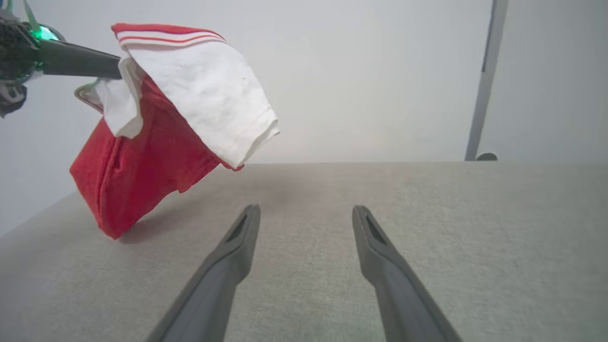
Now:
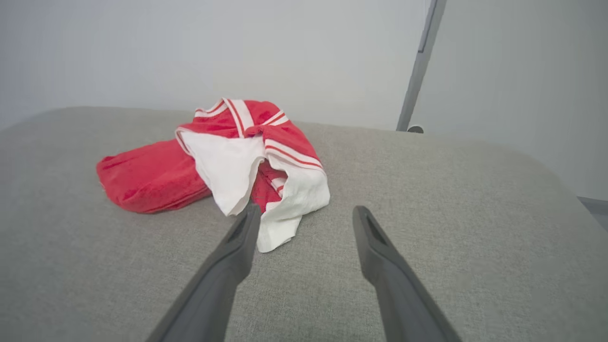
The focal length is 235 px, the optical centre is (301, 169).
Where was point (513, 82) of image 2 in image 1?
[604, 90]
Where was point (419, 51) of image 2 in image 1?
[482, 70]
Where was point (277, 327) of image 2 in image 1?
out of view
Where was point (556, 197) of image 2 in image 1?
out of view
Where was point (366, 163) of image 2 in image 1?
[455, 209]
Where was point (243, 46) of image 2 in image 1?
[285, 93]
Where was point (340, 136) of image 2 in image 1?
[407, 176]
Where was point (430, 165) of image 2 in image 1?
[545, 205]
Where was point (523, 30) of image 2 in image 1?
[604, 30]
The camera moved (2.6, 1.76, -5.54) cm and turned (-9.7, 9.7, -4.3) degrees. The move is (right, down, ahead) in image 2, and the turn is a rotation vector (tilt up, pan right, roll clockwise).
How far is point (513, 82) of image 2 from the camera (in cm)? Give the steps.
In image 1: (604, 90)
Lens distortion: too large to triangulate
Depth by eye ≈ 52.7 cm
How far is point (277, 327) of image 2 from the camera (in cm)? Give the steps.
In image 1: out of view, so can't triangulate
Depth by eye ≈ 17.9 cm
